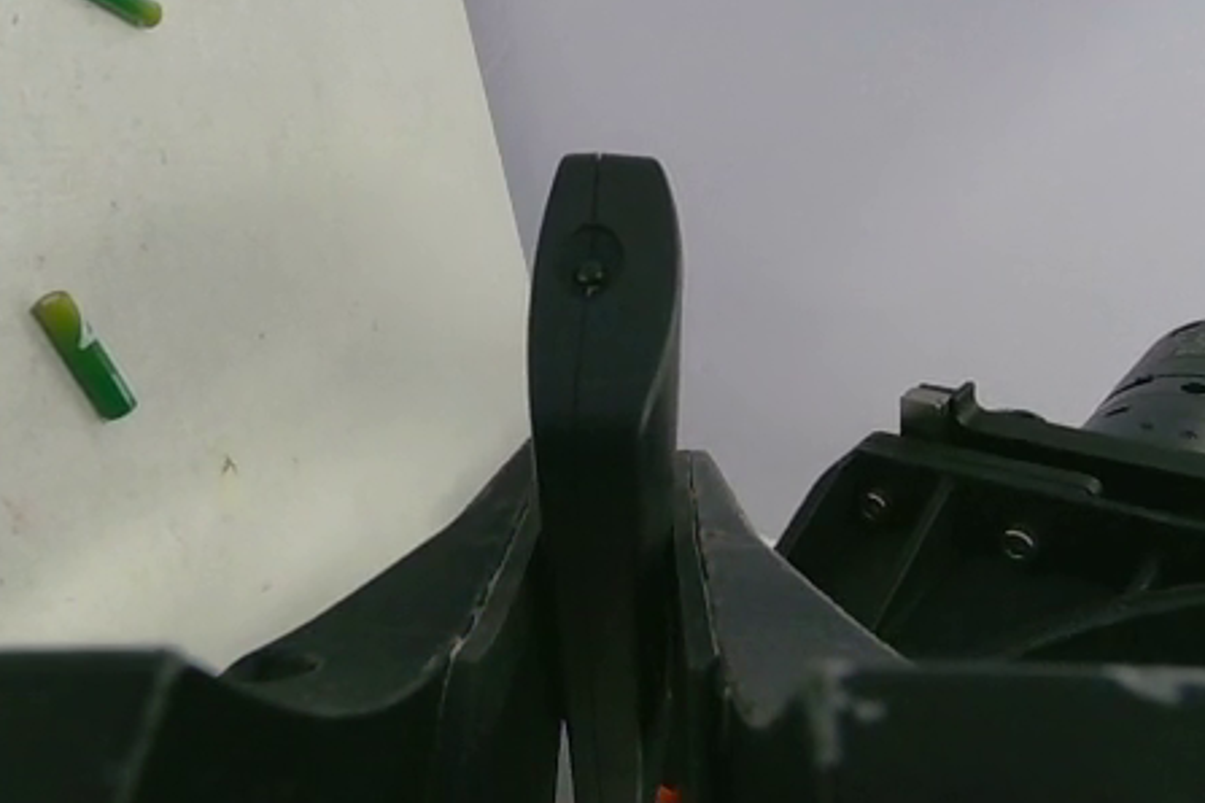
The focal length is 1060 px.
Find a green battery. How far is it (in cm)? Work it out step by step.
Location: (57, 316)
Edges: (47, 297), (124, 417)
Apparent size = sqrt((124 - 47)^2 + (417 - 297)^2) = 143 px
Physical size: about 4.4 cm
Depth = focal length * physical size / apparent size = 1060 * 4.4 / 143 = 32.6 cm
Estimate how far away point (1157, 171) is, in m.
0.744
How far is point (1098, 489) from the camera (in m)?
0.195
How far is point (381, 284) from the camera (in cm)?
55.0
